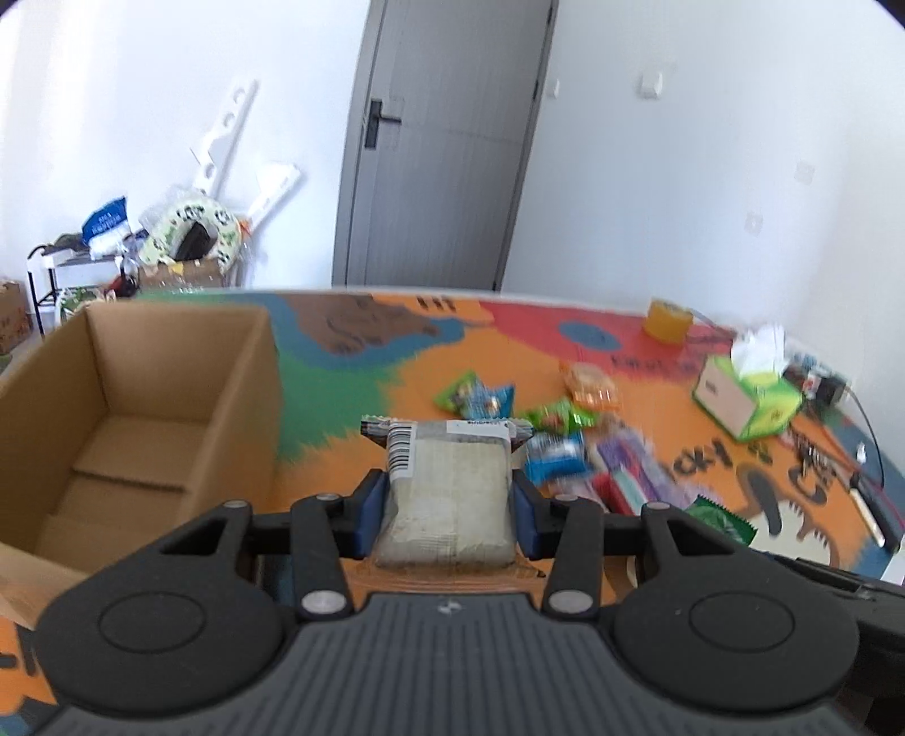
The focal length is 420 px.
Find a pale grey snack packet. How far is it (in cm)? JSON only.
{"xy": [447, 499], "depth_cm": 12.0}
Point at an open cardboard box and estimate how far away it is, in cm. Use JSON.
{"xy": [142, 419], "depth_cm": 25.9}
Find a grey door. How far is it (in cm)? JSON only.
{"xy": [442, 142], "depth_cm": 170.8}
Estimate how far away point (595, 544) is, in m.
0.077
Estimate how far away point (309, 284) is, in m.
1.894
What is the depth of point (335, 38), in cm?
131.0
